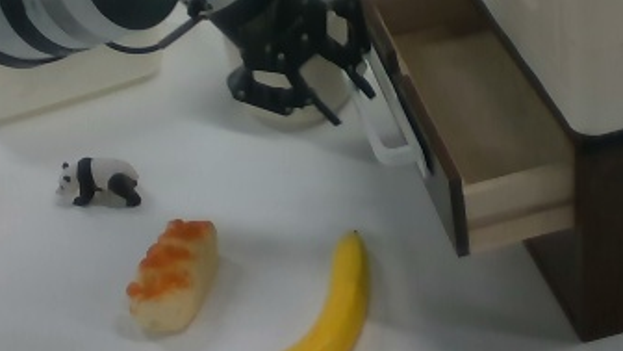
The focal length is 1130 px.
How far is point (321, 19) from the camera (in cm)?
92.7
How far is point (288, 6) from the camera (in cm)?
88.8
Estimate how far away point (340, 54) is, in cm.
94.4
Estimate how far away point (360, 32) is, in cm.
94.3
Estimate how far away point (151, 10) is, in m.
0.759
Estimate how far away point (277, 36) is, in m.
0.891
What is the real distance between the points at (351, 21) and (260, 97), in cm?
10.0
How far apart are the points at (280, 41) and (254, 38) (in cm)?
4.1
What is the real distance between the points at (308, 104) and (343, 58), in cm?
5.2
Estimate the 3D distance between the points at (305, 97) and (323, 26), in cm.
6.8
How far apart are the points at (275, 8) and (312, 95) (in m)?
0.112
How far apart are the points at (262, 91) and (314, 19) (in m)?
0.079
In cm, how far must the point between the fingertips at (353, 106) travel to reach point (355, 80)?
3.6
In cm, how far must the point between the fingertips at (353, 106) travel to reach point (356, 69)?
4.3
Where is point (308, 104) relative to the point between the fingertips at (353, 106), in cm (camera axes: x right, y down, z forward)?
-3.9, -0.3, -2.9
